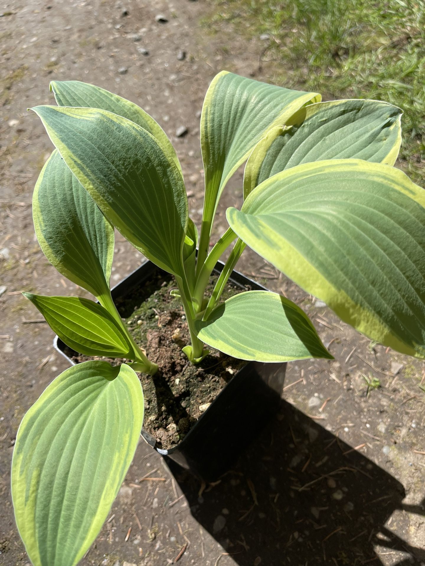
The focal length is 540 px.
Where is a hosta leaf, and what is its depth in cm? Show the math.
Location: (238, 127)
Endpoints: (199, 249), (264, 82)
Size in pixels = sqrt((264 - 199)**2 + (249 - 82)**2) = 179 px
Real size ~ 9.1 cm
Depth = focal length * real size / size in pixels = 540 * 9.1 / 179 = 27.5 cm
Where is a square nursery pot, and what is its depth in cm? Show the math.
Location: (225, 409)
Endpoints: (147, 261), (242, 451)
Size in pixels = sqrt((242 - 147)**2 + (451 - 261)**2) = 212 px
Real size ~ 12.6 cm
Depth = focal length * real size / size in pixels = 540 * 12.6 / 212 = 32.1 cm
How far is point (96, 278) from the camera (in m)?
0.274
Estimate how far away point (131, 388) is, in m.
0.236
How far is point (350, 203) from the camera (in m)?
0.190
